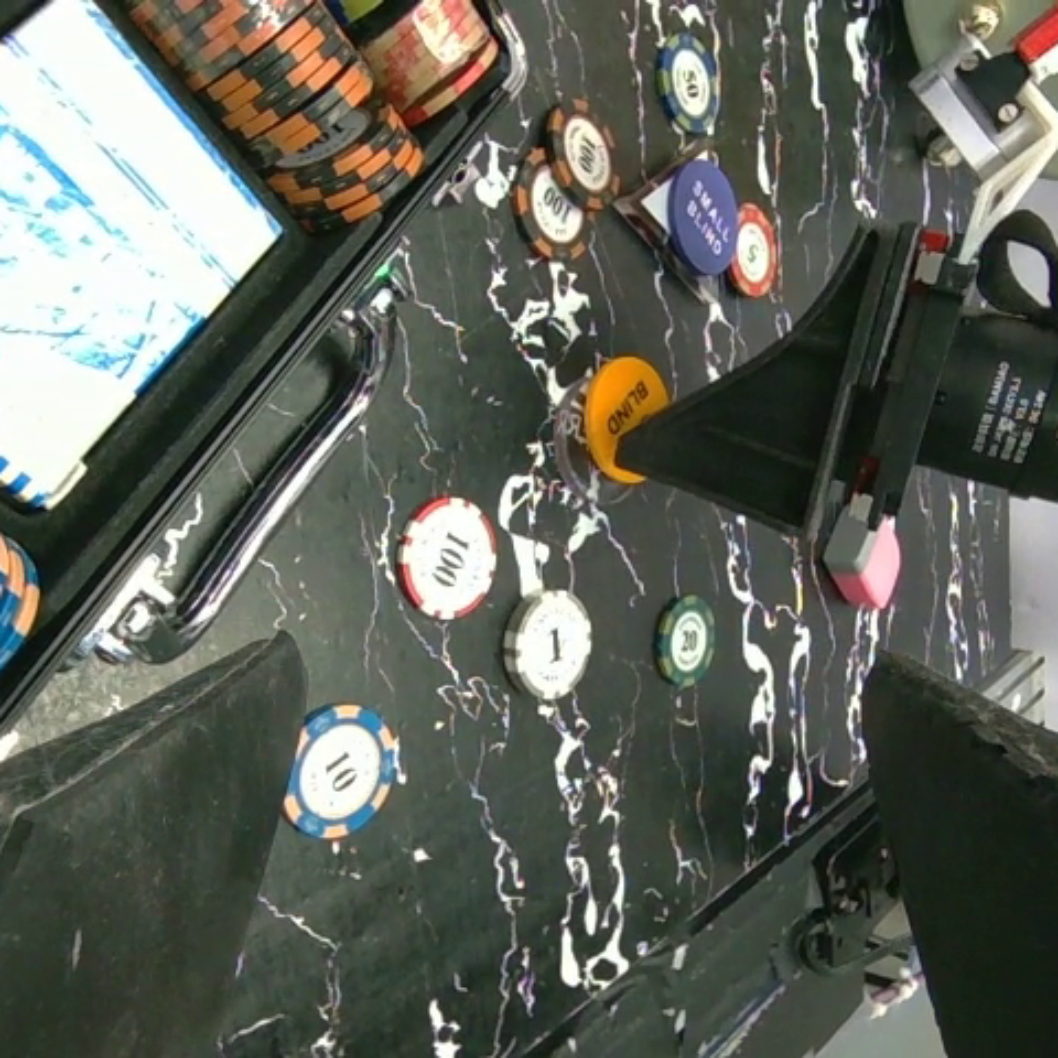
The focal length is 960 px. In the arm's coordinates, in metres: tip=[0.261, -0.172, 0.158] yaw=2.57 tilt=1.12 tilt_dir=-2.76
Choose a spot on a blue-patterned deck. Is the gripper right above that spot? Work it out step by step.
Blue-patterned deck: at (3, 243)
Where the gripper would land: (147, 589)
Offset right in the picture ~ -0.041 m
Offset up in the picture ~ 0.075 m
Picture right, in the arm's axes = (cos(yaw), sin(yaw)) = (cos(2.57), sin(2.57)) = (-0.841, 0.541)
Picture up, in the arm's axes = (-sin(yaw), cos(yaw)) = (-0.541, -0.841)
Move = offset right * picture right + offset up * picture up = -0.041 * (-0.841, 0.541) + 0.075 * (-0.541, -0.841) = (-0.006, -0.085) m
Goal = tip + move = (0.261, -0.172) + (-0.006, -0.085) = (0.255, -0.257) m
Distance to move = sqrt((-0.006)**2 + (-0.085)**2) = 0.085 m
Lined up (within 0.02 m)? 0.085 >= 0.02, so no
